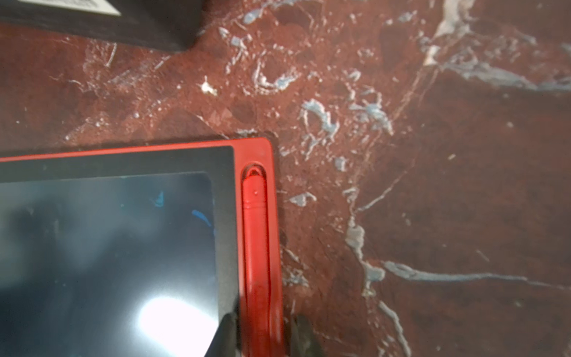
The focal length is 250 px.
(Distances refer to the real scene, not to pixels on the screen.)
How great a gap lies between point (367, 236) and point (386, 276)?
15mm

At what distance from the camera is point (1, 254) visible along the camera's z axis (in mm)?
105

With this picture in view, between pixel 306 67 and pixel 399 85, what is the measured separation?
35 millimetres

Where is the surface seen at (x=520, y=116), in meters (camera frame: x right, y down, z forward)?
(0.081, -0.020, 0.095)

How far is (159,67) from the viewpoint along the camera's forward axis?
10.6 cm

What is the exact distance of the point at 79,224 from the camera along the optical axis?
10.2cm

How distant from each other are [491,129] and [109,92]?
155mm

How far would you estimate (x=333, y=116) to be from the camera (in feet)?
0.33

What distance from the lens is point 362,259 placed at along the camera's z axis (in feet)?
0.32

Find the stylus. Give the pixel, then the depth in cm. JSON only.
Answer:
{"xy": [256, 235], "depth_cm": 9.6}

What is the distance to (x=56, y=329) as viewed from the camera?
0.333 feet

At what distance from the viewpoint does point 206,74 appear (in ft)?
0.34

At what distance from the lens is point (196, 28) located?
0.324ft

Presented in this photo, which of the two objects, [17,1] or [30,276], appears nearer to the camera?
[17,1]

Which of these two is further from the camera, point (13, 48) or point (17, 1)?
point (13, 48)

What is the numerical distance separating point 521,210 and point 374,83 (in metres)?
0.07

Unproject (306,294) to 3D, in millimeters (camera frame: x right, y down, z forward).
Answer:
(8, 43, 97)
